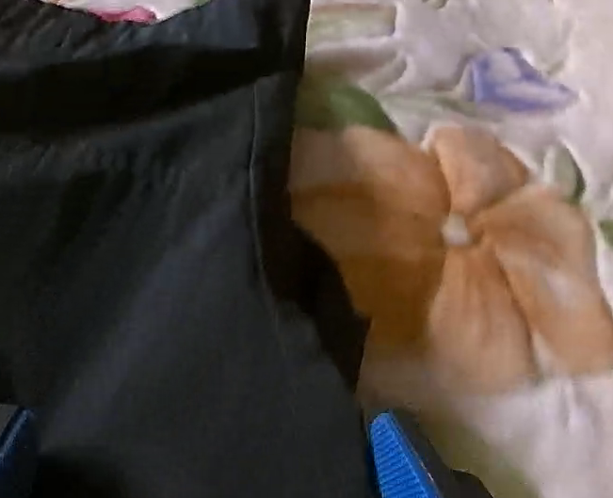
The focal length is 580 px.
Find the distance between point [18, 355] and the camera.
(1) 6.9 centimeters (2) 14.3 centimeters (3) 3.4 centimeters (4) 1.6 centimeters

2

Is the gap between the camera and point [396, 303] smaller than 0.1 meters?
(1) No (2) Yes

1

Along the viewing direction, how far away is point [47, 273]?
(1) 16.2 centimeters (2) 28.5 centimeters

1

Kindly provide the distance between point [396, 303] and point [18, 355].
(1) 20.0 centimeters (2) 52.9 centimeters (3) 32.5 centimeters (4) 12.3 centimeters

4

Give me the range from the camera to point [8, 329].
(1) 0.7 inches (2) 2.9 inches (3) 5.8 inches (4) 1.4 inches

3

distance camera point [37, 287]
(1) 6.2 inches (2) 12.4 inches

1

